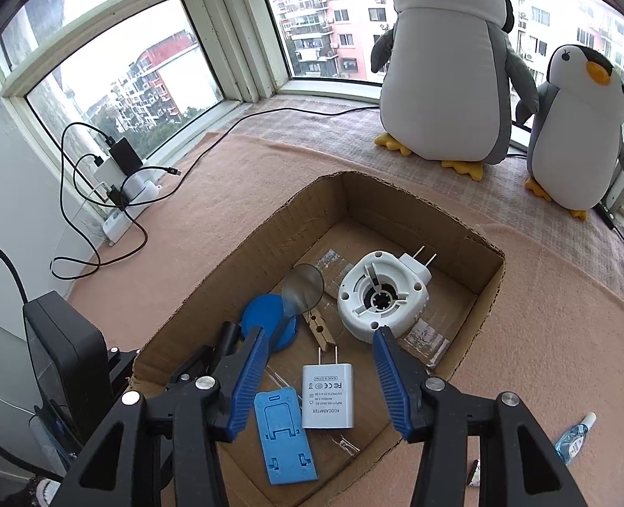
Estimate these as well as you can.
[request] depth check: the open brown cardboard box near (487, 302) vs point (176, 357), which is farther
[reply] point (176, 357)
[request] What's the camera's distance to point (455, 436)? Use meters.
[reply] 0.05
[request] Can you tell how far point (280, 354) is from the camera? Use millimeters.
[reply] 208
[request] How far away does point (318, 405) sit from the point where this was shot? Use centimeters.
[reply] 16
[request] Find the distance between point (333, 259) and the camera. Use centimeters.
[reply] 25
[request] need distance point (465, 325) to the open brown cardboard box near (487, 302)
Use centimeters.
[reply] 3
